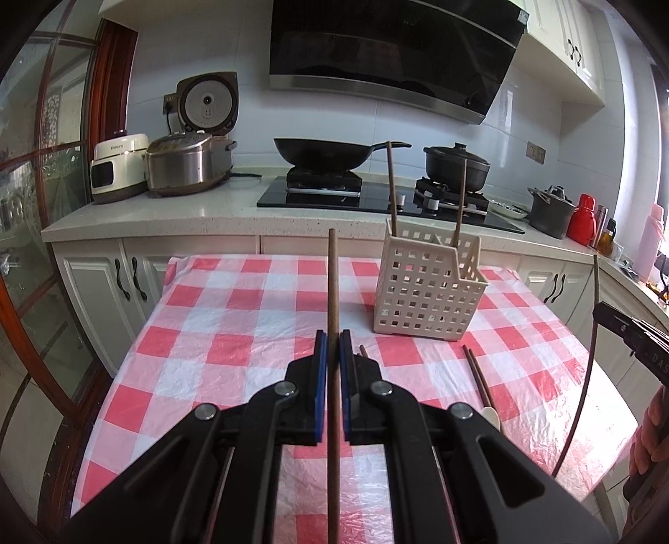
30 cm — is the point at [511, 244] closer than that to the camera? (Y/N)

N

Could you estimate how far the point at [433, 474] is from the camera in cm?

4.1 cm

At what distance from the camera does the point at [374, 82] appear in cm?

74.7 cm

